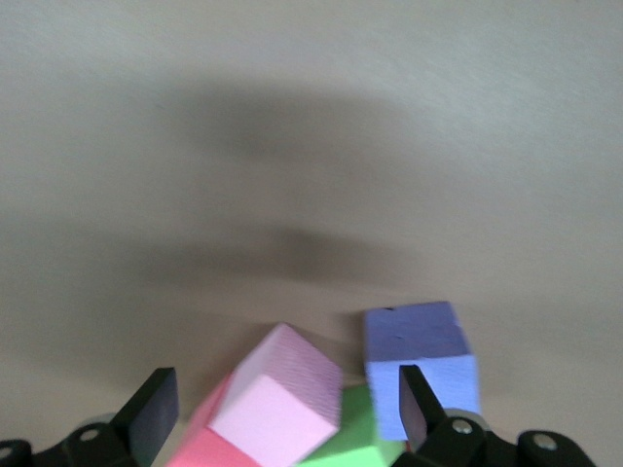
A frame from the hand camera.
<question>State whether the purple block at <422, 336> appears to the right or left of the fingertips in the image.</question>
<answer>right</answer>
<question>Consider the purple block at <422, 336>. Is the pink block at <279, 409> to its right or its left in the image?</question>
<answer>left</answer>
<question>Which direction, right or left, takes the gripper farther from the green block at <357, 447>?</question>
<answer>left</answer>
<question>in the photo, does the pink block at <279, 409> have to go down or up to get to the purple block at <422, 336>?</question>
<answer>up</answer>
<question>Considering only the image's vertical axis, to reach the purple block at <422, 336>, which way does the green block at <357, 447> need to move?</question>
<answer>up</answer>
